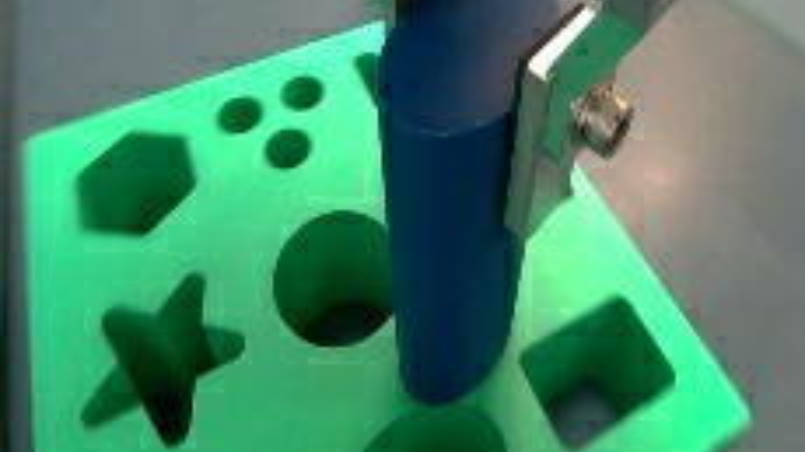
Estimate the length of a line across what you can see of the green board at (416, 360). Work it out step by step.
Physical span ≈ 25.4 cm
Edges: (32, 372), (704, 352)
Apparent span = √((704 − 32)² + (372 − 352)²) = 672 px
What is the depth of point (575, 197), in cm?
25.4
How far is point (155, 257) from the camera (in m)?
0.23
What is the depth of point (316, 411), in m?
0.20
